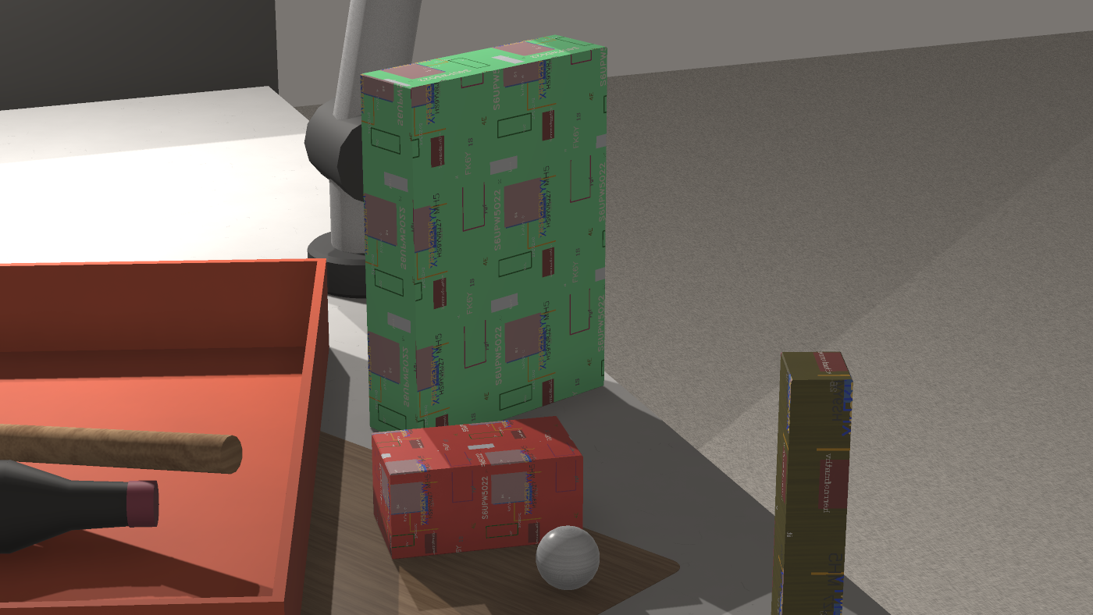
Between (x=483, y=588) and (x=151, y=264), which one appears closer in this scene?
(x=483, y=588)

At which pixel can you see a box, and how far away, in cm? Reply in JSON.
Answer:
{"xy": [475, 485], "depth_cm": 145.9}

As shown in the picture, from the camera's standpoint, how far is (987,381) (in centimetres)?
425.6

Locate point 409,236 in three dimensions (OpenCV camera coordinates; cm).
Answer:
(-9.5, -5.0, 158.4)

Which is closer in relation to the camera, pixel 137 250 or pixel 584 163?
pixel 584 163

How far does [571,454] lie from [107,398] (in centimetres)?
42.7

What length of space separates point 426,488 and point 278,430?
0.793 ft

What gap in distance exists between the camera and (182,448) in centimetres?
146.1

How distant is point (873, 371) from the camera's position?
4.305m

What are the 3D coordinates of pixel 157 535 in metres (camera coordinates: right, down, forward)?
(-0.255, 0.149, 1.492)

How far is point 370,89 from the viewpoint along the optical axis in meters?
1.580

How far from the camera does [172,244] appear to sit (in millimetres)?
2085

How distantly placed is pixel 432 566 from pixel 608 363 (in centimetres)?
289.7

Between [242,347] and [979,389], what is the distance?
2.617 meters

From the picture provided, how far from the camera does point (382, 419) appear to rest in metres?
1.659

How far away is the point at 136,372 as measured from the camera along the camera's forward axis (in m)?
1.770

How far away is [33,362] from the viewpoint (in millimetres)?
1791

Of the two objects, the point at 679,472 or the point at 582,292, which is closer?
the point at 679,472
